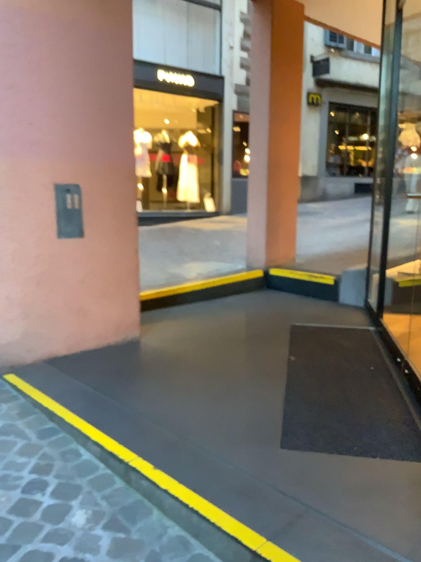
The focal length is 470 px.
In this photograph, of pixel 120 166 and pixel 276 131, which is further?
pixel 276 131

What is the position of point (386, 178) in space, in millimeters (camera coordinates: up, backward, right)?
(679, -3301, 1236)

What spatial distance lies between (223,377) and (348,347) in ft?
3.11

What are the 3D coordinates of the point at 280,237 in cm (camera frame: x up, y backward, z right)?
(40, -498, 75)

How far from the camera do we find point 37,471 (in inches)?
69.1

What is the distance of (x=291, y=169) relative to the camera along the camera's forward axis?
492 cm

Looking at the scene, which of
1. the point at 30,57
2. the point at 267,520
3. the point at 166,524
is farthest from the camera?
the point at 30,57

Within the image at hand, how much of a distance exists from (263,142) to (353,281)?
1719 mm

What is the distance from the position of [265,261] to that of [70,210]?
106 inches

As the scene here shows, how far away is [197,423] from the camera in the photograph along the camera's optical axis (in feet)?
6.42

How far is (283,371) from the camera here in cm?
256

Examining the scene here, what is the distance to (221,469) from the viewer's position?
1629 mm

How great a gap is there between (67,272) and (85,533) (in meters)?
1.60

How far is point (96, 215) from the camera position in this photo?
2.82 m

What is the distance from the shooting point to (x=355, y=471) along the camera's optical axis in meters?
1.62

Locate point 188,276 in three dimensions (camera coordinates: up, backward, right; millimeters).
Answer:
(-18, -4832, -216)

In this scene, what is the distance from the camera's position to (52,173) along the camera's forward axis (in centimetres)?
262

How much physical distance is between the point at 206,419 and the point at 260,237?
10.5 feet

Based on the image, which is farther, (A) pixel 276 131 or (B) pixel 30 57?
(A) pixel 276 131

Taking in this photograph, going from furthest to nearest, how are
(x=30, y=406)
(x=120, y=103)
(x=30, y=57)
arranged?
(x=120, y=103) > (x=30, y=57) > (x=30, y=406)

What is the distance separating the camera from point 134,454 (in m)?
1.72

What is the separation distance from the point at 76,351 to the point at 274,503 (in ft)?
5.67

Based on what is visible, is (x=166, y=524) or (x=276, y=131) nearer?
(x=166, y=524)
